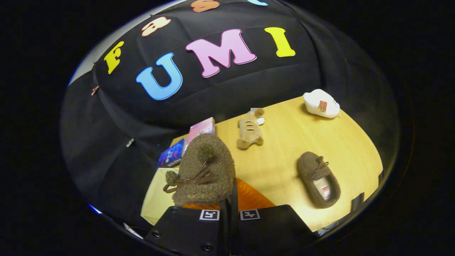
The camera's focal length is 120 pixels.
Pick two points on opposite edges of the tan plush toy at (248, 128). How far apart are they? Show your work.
True span ≈ 9.7 cm
Opposite edges: (239, 128), (260, 128)
Span in pixels = 260 - 239 = 21 px
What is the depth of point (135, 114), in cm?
72.6
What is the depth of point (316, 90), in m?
0.43
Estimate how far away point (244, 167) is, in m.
0.44
